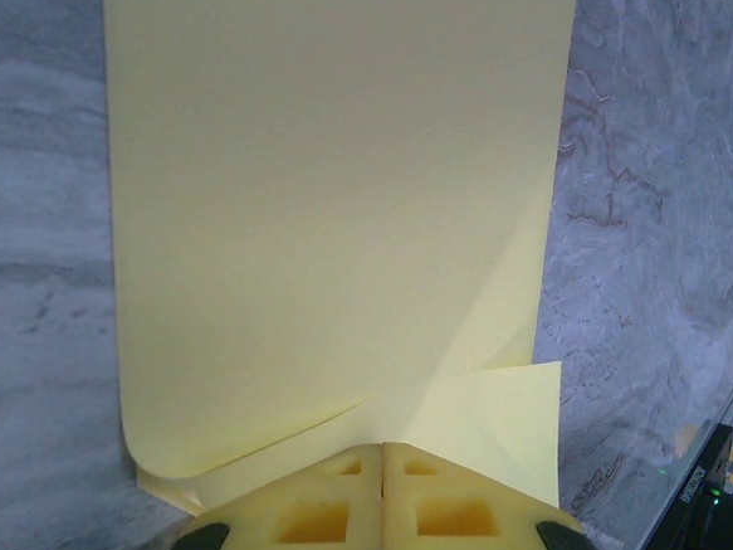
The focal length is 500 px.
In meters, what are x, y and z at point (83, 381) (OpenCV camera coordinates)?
(-0.033, 0.012, 0.056)

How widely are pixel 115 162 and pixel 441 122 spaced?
0.193ft

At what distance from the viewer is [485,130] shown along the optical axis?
0.338 feet

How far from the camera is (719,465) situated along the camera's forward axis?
35.8 centimetres

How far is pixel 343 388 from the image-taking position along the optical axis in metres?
0.085

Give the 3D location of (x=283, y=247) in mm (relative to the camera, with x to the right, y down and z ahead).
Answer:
(-12, -4, 73)

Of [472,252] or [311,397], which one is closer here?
[311,397]

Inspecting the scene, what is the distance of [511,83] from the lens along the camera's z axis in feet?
0.350

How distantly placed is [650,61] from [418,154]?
121 millimetres

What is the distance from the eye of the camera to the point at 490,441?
11.9 cm

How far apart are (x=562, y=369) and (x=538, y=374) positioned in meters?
0.024

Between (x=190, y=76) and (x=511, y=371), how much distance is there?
98 mm

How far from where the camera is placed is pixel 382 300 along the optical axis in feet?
0.292

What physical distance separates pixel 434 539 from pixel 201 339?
0.039m

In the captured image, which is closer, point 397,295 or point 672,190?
point 397,295

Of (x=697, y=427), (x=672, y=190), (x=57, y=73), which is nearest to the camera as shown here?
(x=57, y=73)

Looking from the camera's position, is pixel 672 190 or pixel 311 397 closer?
pixel 311 397

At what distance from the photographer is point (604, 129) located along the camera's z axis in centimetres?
14.4

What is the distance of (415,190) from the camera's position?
0.091 m

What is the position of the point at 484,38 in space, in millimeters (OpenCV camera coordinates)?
(23, -47, 98)

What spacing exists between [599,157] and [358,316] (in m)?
0.100

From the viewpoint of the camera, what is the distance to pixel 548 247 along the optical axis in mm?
132

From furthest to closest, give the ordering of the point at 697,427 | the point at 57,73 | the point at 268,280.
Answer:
1. the point at 697,427
2. the point at 268,280
3. the point at 57,73
